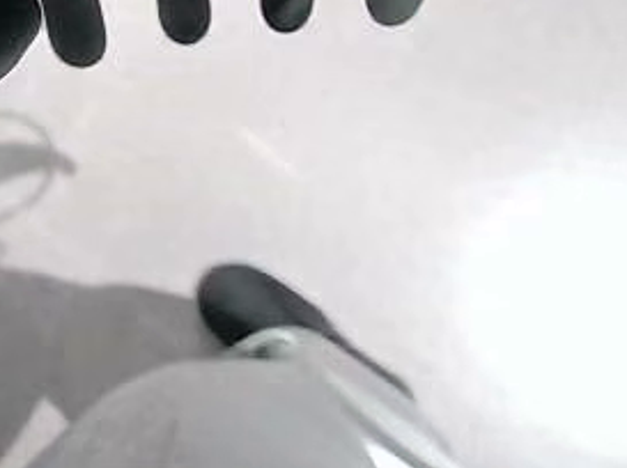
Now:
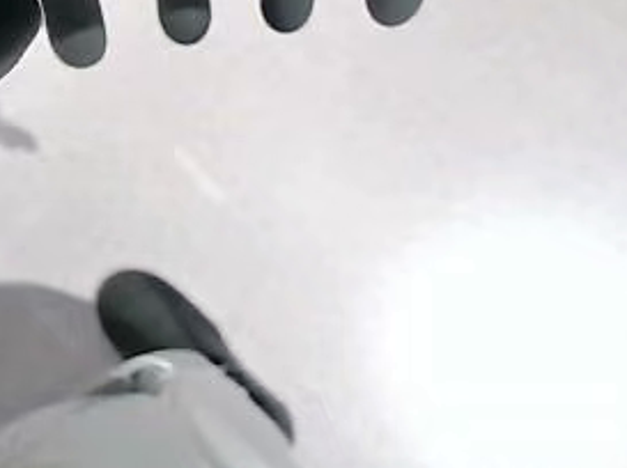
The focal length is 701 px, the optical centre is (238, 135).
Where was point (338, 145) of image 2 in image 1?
[416, 109]
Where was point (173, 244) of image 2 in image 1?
[261, 231]
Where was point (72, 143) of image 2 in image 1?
[148, 145]
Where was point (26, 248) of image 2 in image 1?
[119, 254]
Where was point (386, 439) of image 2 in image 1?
[509, 397]
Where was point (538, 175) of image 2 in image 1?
out of view
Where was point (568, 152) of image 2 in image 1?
out of view
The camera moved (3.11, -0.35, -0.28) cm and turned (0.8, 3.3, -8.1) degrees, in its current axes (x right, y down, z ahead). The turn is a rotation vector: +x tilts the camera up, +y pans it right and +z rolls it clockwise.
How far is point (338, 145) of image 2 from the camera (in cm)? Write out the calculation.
In image 1: (416, 109)
Lens distortion: small
Corrected for the turn = (416, 109) rotated by (-0.8, -3.3, 8.1) degrees = (375, 141)
Disparity in x = 375 - 338 = 37 px
Pixels from centre = 375 - 238 = 137 px
Depth = (focal length * move right - pixels from centre * move ahead) / disparity = (701 * 3.11 - 137 * (-0.28)) / 37 = (2180.11 - (-38.36)) / 37 = 2218.47 / 37 = 60.0 cm
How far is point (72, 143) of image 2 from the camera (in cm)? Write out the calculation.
In image 1: (148, 145)
Lens distortion: small
Corrected for the turn = (148, 145) rotated by (-0.8, -3.3, 8.1) degrees = (106, 139)
Disparity in x = 106 - 72 = 34 px
Pixels from centre = 106 - 238 = -132 px
Depth = (focal length * move right - pixels from centre * move ahead) / disparity = (701 * 3.11 - (-132) * (-0.28)) / 34 = (2180.11 - 36.96) / 34 = 2143.15 / 34 = 63.0 cm
